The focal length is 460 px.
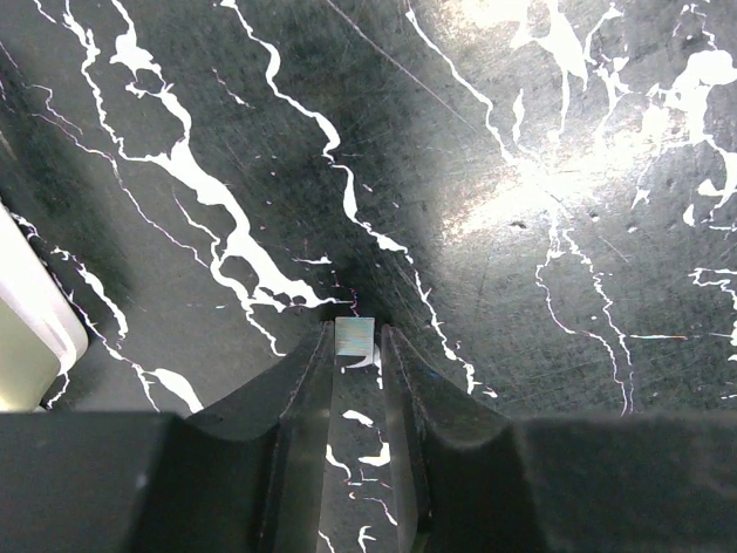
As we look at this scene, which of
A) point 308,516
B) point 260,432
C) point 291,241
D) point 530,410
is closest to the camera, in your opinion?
point 260,432

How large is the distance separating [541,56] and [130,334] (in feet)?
0.49

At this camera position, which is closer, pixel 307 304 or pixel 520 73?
pixel 520 73

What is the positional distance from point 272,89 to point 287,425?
88mm

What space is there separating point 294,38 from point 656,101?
0.09 metres

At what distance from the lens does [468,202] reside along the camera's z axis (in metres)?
0.13

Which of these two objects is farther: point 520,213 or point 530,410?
point 530,410

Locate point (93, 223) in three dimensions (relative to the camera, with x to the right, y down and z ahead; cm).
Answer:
(-8.3, -1.6, 13.7)

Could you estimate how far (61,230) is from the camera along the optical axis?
0.14 metres

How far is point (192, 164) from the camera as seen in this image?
0.13 m

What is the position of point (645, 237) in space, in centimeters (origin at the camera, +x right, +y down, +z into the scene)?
(8.1, -1.1, 13.5)

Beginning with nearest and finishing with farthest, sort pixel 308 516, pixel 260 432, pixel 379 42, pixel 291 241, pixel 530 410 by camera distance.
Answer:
pixel 260 432
pixel 308 516
pixel 379 42
pixel 291 241
pixel 530 410

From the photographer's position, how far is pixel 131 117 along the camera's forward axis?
0.12 meters

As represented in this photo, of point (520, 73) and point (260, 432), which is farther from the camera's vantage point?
point (520, 73)

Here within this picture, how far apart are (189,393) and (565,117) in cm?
15.0

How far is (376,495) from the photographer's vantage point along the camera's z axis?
18.4 cm

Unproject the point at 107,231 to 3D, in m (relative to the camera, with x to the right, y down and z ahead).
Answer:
(-0.080, -0.014, 0.138)

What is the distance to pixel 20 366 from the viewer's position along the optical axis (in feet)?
0.41

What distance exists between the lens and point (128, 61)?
0.385ft

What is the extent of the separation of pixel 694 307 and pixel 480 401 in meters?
0.07

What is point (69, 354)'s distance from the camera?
0.14 metres

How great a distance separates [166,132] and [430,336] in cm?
10.0

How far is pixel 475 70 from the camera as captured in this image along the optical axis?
0.382 ft
